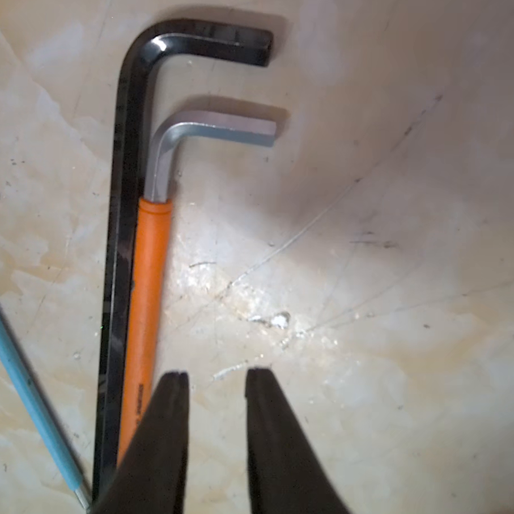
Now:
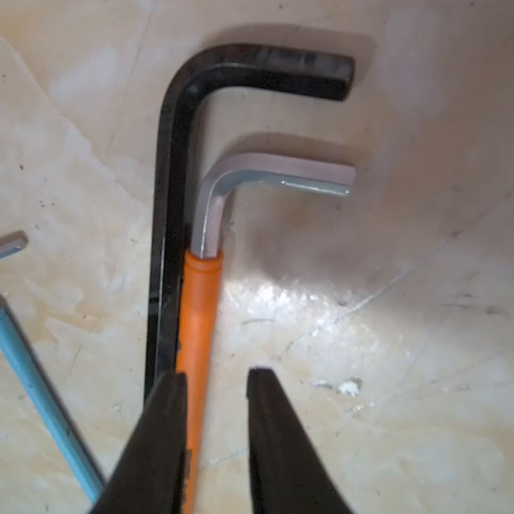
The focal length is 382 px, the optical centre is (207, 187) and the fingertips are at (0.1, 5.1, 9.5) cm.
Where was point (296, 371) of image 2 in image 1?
[235, 308]
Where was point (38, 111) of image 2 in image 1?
[13, 77]
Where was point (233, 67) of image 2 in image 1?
[178, 36]
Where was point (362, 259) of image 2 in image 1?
[287, 204]
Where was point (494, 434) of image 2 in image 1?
[396, 356]
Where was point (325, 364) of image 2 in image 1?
[259, 300]
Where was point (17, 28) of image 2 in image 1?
out of view
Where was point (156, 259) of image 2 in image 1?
[113, 210]
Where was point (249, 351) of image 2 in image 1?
[195, 292]
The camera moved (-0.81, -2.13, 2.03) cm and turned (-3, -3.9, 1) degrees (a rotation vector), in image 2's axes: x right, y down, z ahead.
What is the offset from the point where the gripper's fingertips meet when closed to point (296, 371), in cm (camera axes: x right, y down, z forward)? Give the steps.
In image 1: (235, 308)
Lens distortion: small
Corrected for the turn = (235, 308) rotated by (3, 3.9, -1) degrees = (263, 286)
Shift in y = 286 - 371 = -85 px
Pixels from centre = 286 - 187 = 99 px
Depth = (focal length * move down - pixels from centre * move ahead) / shift = (382 * (-2.13) - 99 * 2.03) / (-85) = (-813.66 - 200.97) / (-85) = -1014.63 / (-85) = 11.9 cm
Right of the camera ~ 2.8 cm
Down from the camera ~ 5.4 cm
From the fingertips = (right, down, depth) - fingertips = (2.8, 5.4, 11.9) - (0.1, 5.1, 9.5) = (2.7, 0.3, 2.4) cm
Between the fingers? no
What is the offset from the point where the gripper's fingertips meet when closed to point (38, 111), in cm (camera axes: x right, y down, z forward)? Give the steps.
In image 1: (13, 77)
Lens distortion: small
Corrected for the turn = (13, 77) rotated by (3, 3.9, -1) degrees = (40, 62)
Shift in y = 62 - 111 = -49 px
Pixels from centre = 62 - 187 = -125 px
Depth = (focal length * move down - pixels from centre * move ahead) / shift = (382 * (-2.13) - (-125) * 2.03) / (-49) = (-813.66 - (-253.75)) / (-49) = -559.91 / (-49) = 11.4 cm
Right of the camera ~ -5.1 cm
Down from the camera ~ -2.1 cm
From the fingertips = (right, down, depth) - fingertips = (-5.1, -2.1, 11.4) - (0.1, 5.1, 9.5) = (-5.2, -7.2, 1.9) cm
Between the fingers? no
